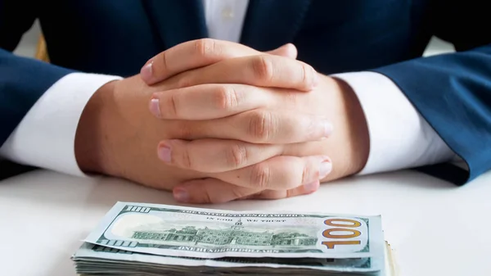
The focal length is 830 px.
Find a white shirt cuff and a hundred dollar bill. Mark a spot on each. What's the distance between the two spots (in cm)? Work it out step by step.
White shirt cuff: at (394, 126), depth ≈ 55.3 cm
Hundred dollar bill: at (237, 232), depth ≈ 44.7 cm
Gap in the image plane ≈ 11.8 cm
Depth gap = 55.3 − 44.7 = 10.6 cm
Total distance = √(gap in the image plane² + depth gap²) = √(11.8² + 10.6²) = 15.9 cm
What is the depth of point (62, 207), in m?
0.508
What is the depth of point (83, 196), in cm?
52.4
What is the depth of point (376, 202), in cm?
51.6
